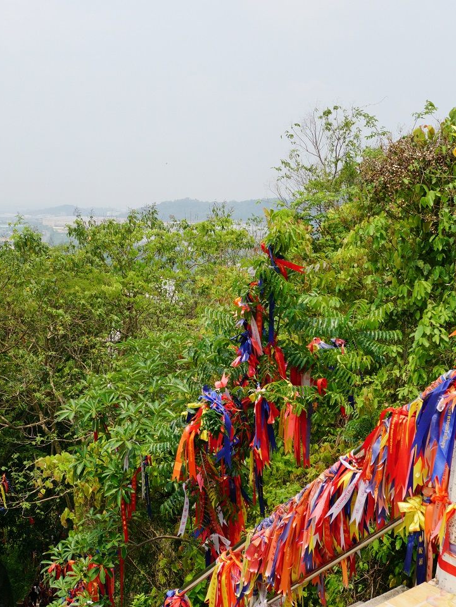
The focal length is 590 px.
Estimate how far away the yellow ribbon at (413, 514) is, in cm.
226.6
